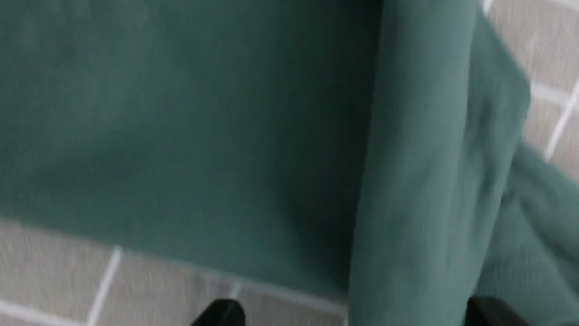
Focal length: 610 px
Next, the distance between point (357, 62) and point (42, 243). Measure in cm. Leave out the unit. 13.9
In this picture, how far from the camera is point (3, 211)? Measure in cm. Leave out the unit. 23.6
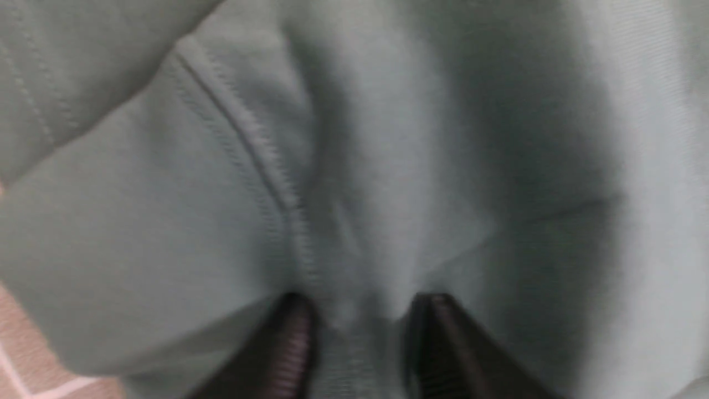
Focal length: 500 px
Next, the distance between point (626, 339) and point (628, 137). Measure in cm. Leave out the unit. 4.5
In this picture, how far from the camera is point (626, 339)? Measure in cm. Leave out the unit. 11.1
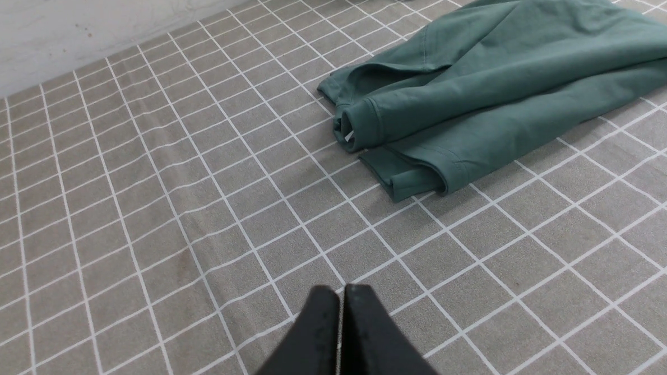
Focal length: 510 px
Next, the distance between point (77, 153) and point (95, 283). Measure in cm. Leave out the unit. 20.6
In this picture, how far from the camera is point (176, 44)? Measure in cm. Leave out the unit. 73.4
